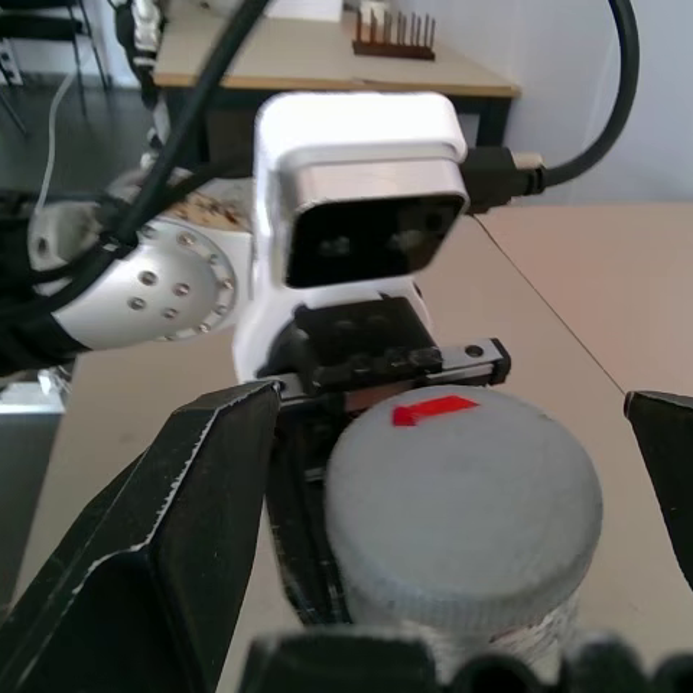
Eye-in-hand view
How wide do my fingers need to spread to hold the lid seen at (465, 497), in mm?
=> ~45 millimetres
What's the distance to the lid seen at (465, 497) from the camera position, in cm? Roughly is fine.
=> ~9 centimetres
